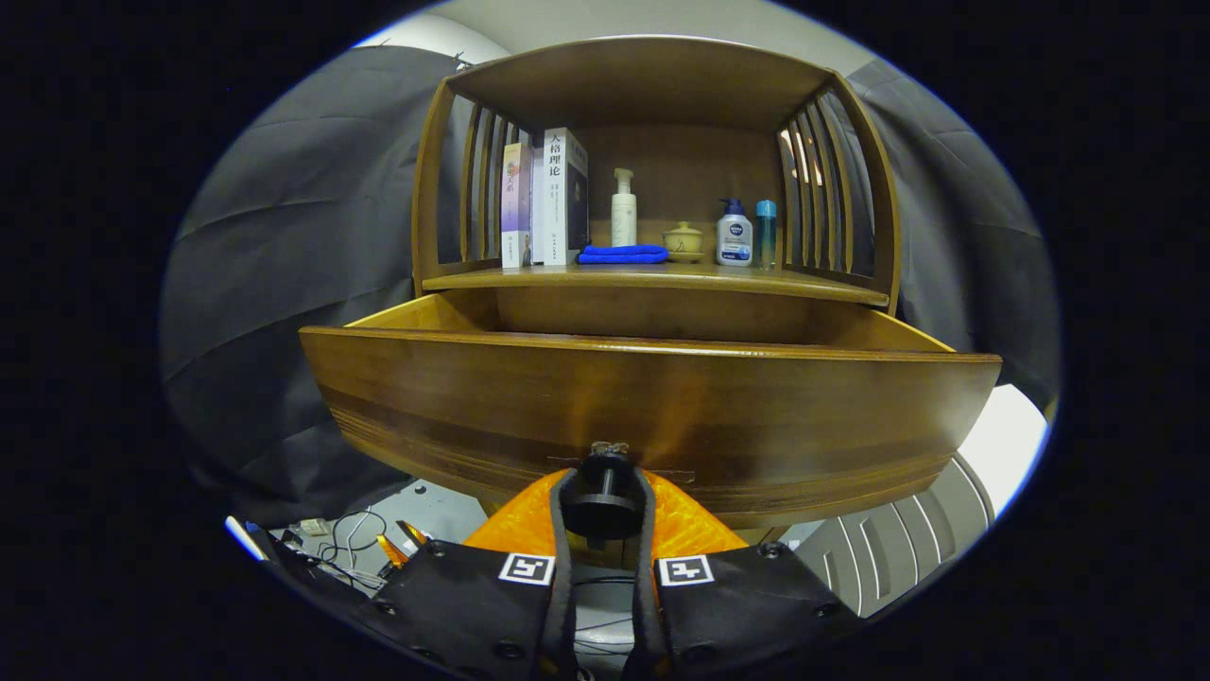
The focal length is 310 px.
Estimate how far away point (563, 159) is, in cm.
37.1
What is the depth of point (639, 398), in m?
0.137
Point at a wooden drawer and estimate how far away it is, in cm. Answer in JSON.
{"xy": [783, 400], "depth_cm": 12.8}
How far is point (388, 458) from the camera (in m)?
0.187
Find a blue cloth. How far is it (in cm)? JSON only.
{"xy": [624, 253], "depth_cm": 44.5}
